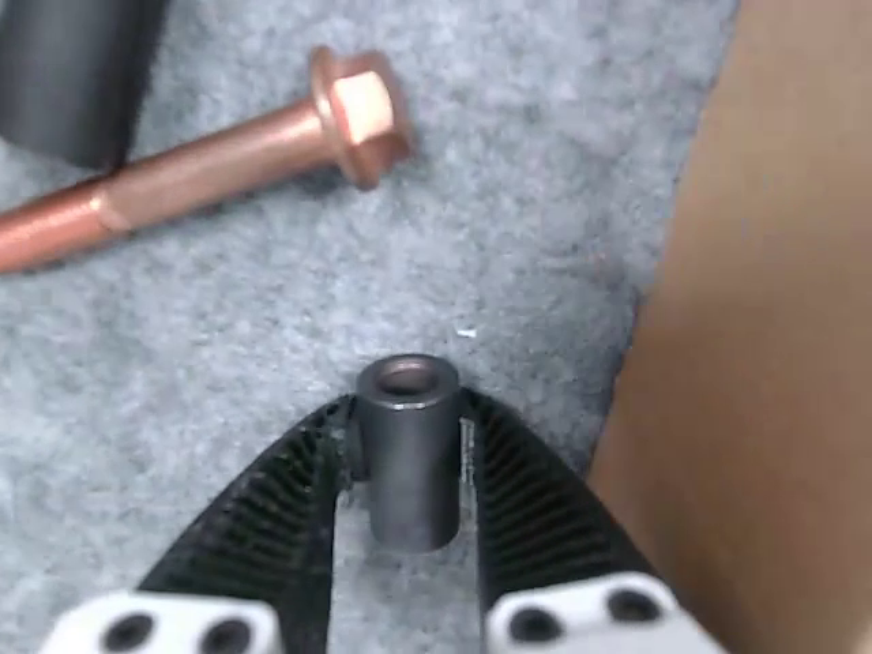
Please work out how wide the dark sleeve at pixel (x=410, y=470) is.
around 1.8 cm
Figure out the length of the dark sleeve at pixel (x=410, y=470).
around 3.7 cm
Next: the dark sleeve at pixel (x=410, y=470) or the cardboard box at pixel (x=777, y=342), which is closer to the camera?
the cardboard box
